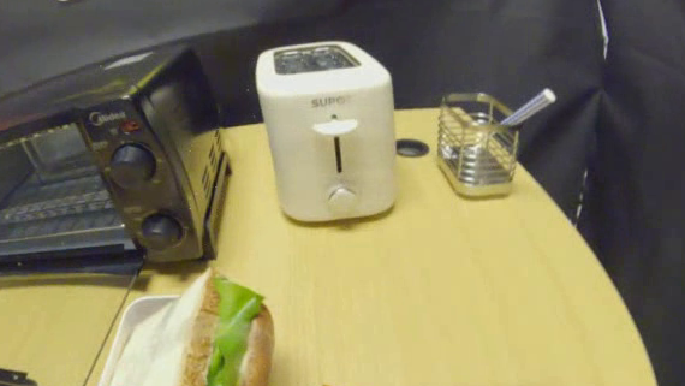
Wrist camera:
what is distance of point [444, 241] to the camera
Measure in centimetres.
38.1
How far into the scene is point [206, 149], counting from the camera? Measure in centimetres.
39.3
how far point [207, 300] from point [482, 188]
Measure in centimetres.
35.1
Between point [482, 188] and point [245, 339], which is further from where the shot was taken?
point [482, 188]
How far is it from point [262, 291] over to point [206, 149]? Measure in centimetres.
18.3
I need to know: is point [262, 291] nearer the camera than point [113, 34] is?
yes
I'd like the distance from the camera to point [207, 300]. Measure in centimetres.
17.2
